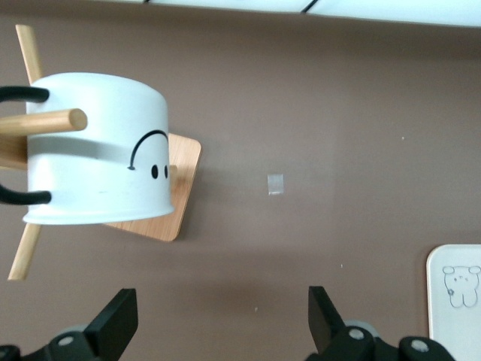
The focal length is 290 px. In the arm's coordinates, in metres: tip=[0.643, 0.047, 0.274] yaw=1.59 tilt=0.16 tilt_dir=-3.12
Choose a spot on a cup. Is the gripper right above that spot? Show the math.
Cup: pixel (102, 173)
Going straight down, the gripper lands at: (237, 238)
Error right in the picture: about -0.069 m
Error up in the picture: about 0.070 m
Picture right, in the arm's axes = (cos(yaw), sin(yaw)) = (cos(1.59), sin(1.59)) = (-0.019, 1.000)
Picture up, in the arm's axes = (-sin(yaw), cos(yaw)) = (-1.000, -0.019)
Move = error right * picture right + error up * picture up = -0.069 * (-0.019, 1.000) + 0.070 * (-1.000, -0.019) = (-0.069, -0.070) m
New position = tip + move = (0.643, 0.047) + (-0.069, -0.070) = (0.574, -0.023) m
Distance to move = sqrt((-0.069)^2 + (-0.070)^2) = 0.098 m
Lined up (within 0.02 m)? 0.098 >= 0.02, so no
